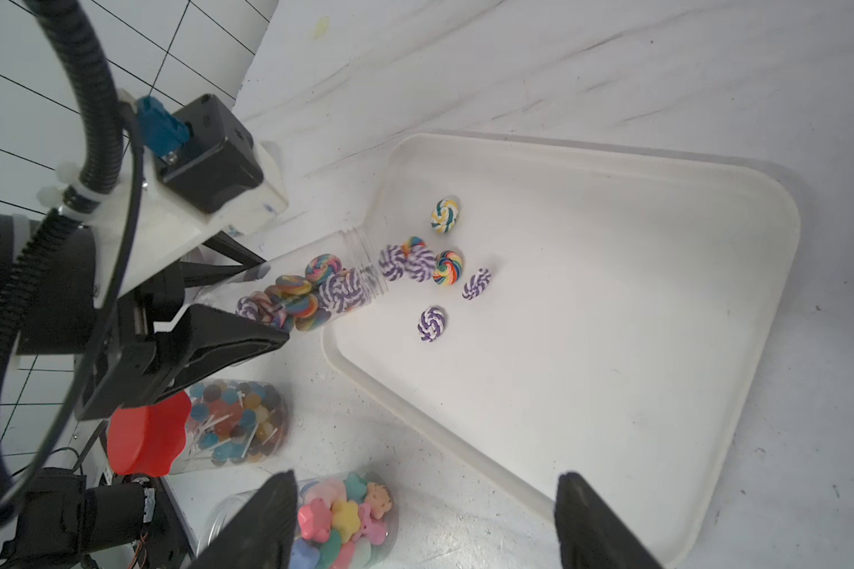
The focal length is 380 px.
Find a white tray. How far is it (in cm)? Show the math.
Position in the image: (589, 371)
Edges: (493, 480), (611, 152)
Size in pixels = sqrt((611 - 493)^2 + (480 - 152)^2) = 349 px
True size: about 22.8 cm
Depth = focal length * true size / size in pixels = 380 * 22.8 / 349 = 24.8 cm
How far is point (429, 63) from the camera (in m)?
0.399
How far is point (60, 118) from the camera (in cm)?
52.5
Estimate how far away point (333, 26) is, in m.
0.523
